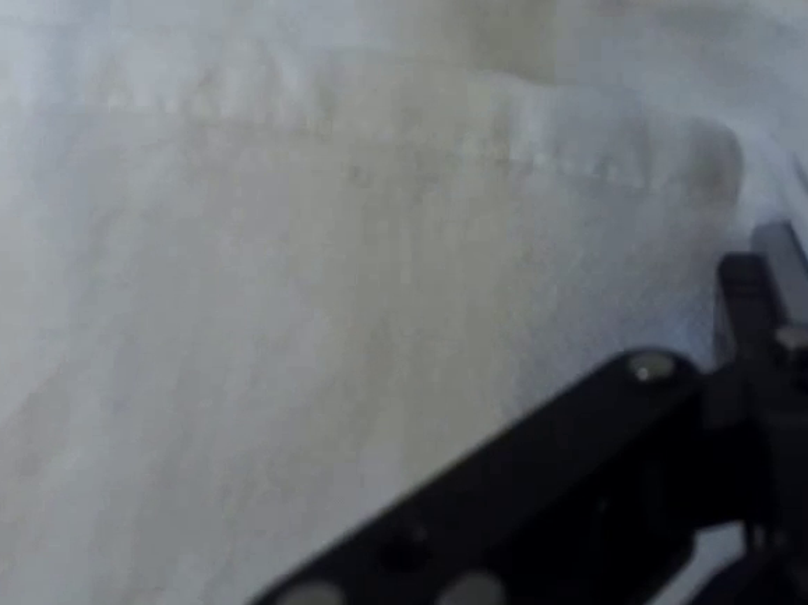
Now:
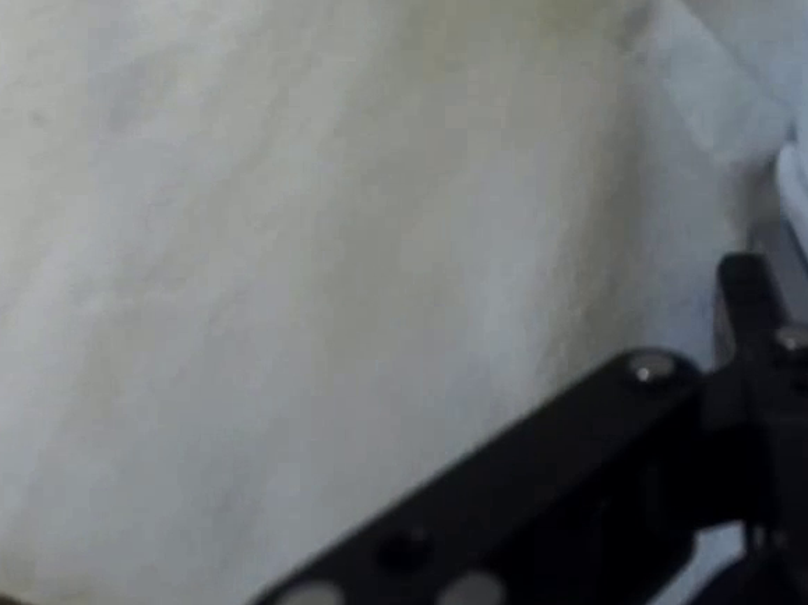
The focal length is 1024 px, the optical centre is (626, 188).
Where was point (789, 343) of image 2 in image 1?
on the gripper
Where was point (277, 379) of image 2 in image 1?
out of view
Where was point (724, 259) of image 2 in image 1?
moved
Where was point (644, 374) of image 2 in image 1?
on the gripper
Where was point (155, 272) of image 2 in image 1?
out of view
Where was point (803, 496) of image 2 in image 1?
on the gripper
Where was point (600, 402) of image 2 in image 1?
on the gripper
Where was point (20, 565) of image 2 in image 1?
out of view
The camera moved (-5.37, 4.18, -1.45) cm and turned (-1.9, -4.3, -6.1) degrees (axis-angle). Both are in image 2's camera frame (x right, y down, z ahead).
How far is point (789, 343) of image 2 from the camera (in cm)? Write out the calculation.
Match in image 1: it moves with the camera, so can't triangulate
Depth by eye ~ 12.8 cm
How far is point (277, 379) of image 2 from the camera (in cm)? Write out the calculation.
Match in image 1: out of view, so can't triangulate
Depth by eye ~ 16.1 cm
